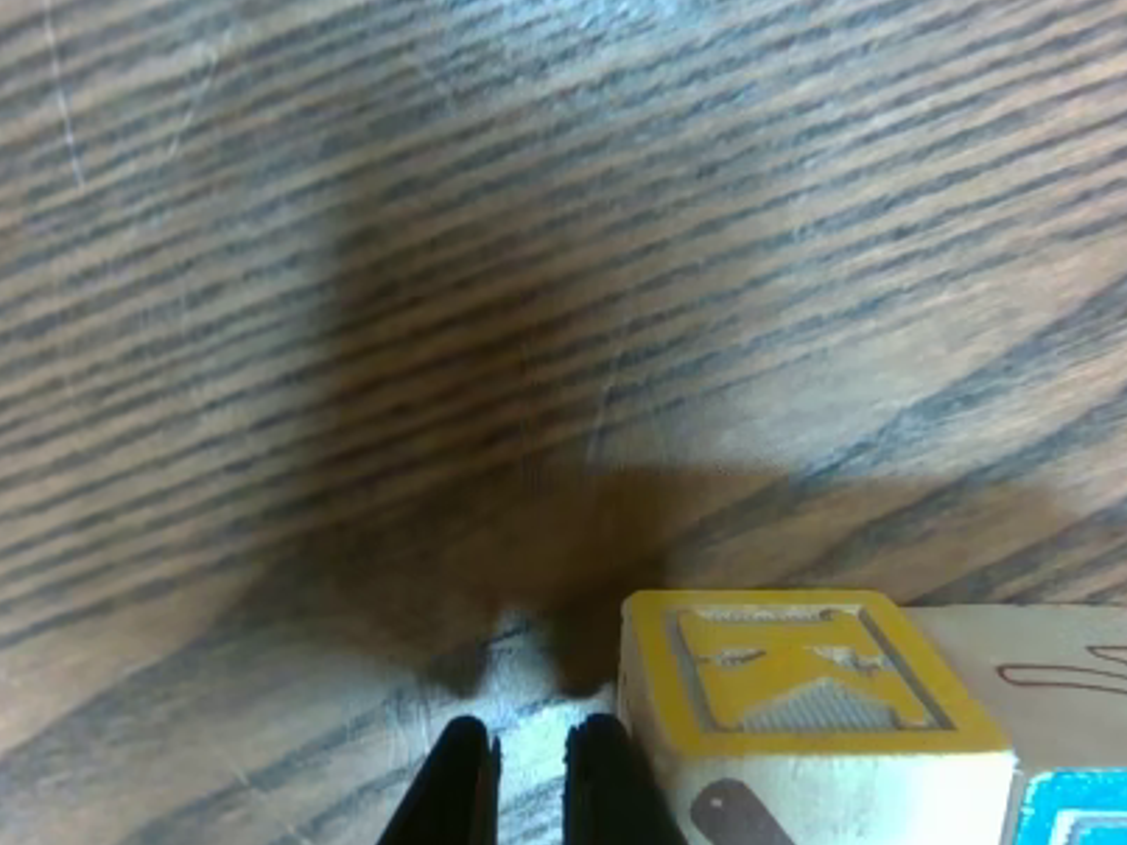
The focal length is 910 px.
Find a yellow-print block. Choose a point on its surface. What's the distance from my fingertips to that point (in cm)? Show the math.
Where the fingertips would meet: at (514, 766), depth ~ 9.5 cm
Yellow-print block: at (790, 670), depth ~ 8.7 cm
Ahead = object depth - fingertip depth = 8.7 - 9.5 = -0.8 cm
Right of the fingertips ~ 2.7 cm
Down from the fingertips ~ -1.2 cm
Total distance = sqrt(ahead**2 + right**2 + down**2) = sqrt((-0.8)**2 + 2.7**2 + (-1.2)**2) = 3.1 cm
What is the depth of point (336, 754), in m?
0.11
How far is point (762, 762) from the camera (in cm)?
7.6
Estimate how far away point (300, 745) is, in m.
0.11
